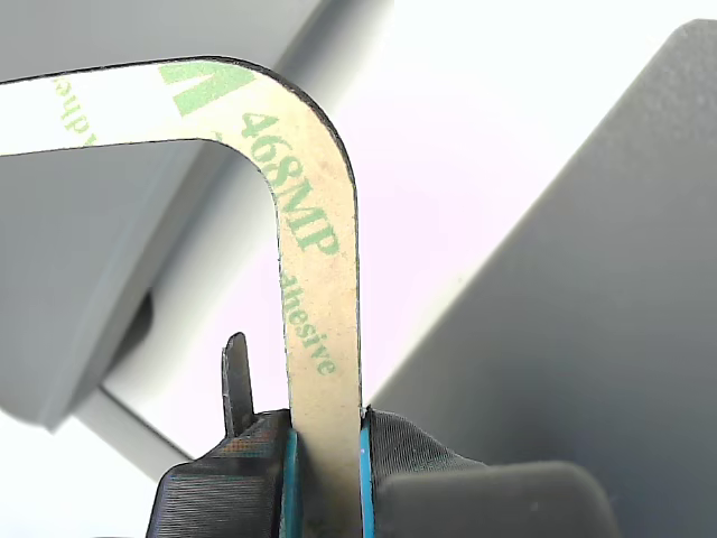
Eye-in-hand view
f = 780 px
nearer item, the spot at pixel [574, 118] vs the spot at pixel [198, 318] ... the spot at pixel [574, 118]
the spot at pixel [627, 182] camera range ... 224mm
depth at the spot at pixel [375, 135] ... 236mm
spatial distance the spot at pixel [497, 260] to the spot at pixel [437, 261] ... 19mm
